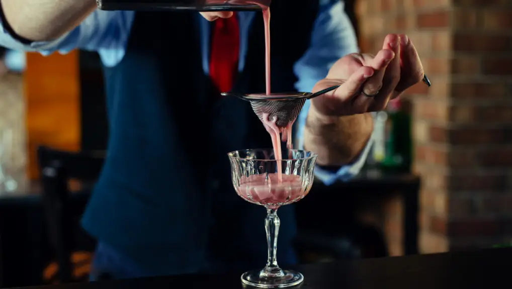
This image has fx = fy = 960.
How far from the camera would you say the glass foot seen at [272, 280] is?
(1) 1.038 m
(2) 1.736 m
(1) 1.038 m
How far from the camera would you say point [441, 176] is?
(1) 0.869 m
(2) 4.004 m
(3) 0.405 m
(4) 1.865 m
(4) 1.865 m
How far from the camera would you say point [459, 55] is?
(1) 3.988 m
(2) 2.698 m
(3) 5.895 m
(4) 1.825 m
(4) 1.825 m
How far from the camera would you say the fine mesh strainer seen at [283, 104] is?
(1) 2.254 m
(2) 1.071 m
(2) 1.071 m
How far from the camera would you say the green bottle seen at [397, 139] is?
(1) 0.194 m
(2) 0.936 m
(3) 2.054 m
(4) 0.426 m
(3) 2.054 m
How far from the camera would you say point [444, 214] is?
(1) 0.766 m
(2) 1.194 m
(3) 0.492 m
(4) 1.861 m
(4) 1.861 m
